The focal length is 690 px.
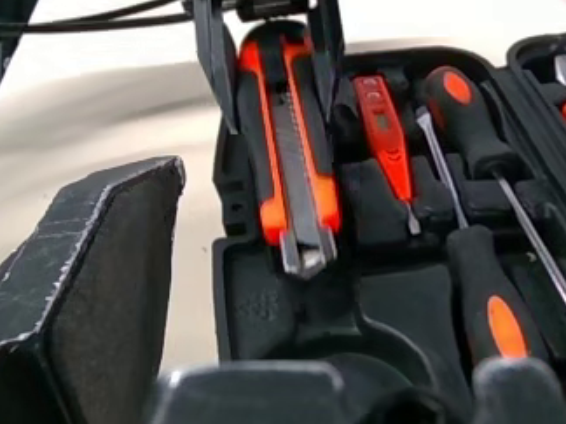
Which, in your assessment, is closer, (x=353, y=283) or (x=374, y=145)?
(x=353, y=283)

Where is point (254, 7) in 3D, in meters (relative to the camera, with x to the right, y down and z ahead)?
(-0.013, -0.092, 0.306)

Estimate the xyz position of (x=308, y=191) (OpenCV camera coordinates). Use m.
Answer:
(0.010, -0.008, 0.258)

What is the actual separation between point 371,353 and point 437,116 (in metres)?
0.144

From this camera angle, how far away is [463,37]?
0.435 m

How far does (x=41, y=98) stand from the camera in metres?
0.412

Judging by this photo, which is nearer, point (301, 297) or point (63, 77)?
point (301, 297)

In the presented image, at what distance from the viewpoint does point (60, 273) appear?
0.219 feet

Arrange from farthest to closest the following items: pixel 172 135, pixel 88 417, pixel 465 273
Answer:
pixel 172 135 → pixel 465 273 → pixel 88 417

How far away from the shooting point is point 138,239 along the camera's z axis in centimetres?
8.4

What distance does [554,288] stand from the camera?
24.5cm

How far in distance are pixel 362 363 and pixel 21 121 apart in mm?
257

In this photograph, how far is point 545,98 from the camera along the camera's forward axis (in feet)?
1.036

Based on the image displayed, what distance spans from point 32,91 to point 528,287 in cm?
31.1

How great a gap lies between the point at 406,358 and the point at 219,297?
0.219 ft

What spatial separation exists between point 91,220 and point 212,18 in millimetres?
232

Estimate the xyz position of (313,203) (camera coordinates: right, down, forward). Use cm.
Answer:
(1.2, -0.4, 25.3)

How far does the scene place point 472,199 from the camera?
27.5 centimetres

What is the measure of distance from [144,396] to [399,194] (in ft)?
0.706

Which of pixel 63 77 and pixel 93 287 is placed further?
pixel 63 77

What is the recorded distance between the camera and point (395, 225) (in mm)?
271

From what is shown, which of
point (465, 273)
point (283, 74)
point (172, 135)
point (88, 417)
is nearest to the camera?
point (88, 417)

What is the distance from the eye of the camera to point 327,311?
0.244 metres
